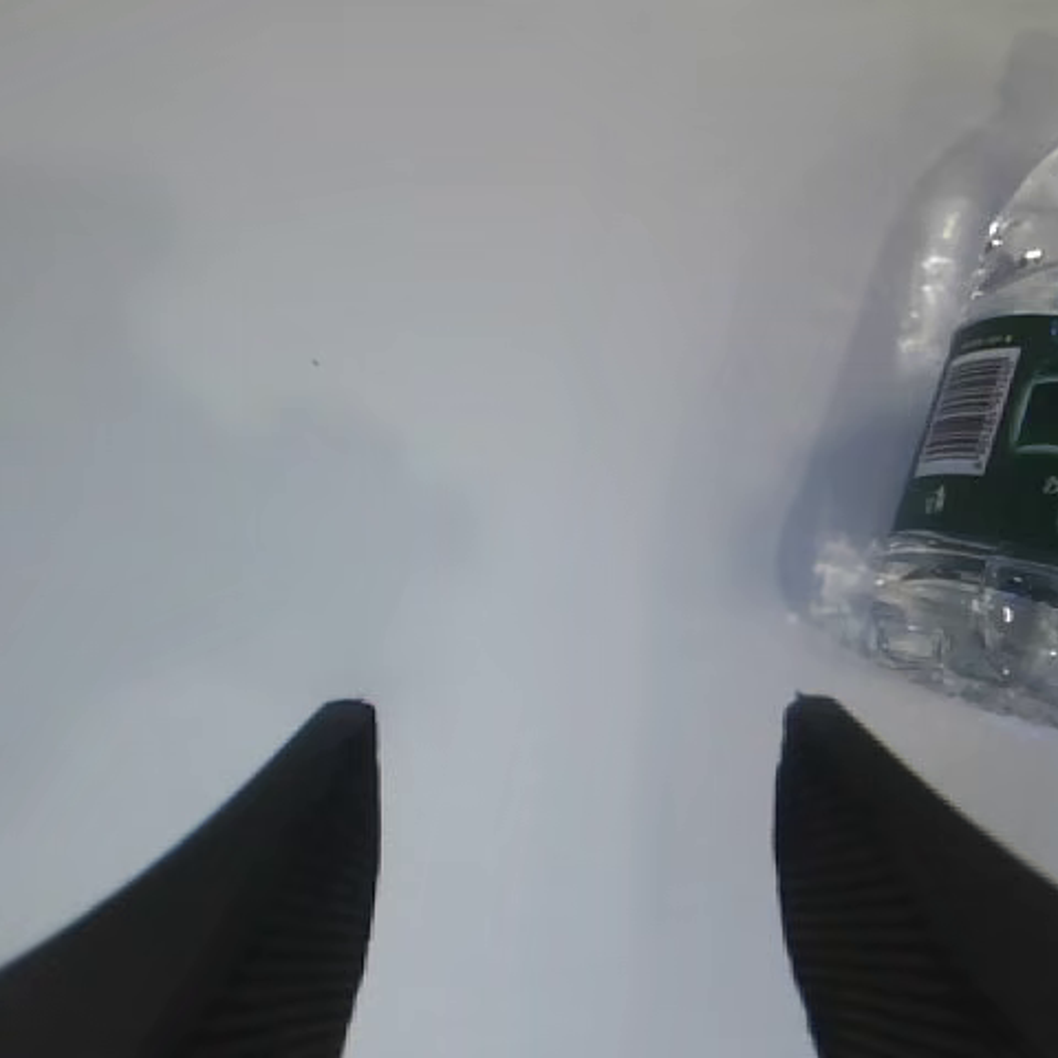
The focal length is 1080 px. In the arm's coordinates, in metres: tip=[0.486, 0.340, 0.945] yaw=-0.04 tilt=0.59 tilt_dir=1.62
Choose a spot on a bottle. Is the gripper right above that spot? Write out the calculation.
Bottle: pixel (1023, 560)
Spot straight below the gripper: (605, 750)
Error right in the picture ≈ 0.090 m
Error up in the picture ≈ 0.042 m
Picture right, in the arm's axes = (cos(yaw), sin(yaw)) = (cos(-0.04), sin(-0.04)) = (0.999, -0.040)
Picture up, in the arm's axes = (-sin(yaw), cos(yaw)) = (0.040, 0.999)
Move = error right × picture right + error up × picture up = 0.090 × (0.999, -0.040) + 0.042 × (0.040, 0.999) = (0.092, 0.038) m
Goal = tip + move = (0.486, 0.340) + (0.092, 0.038) = (0.578, 0.378) m
Distance to move = √(0.092² + 0.038²) = 0.100 m
Lined up (within 0.02 m)? 0.100 ≥ 0.02, so no
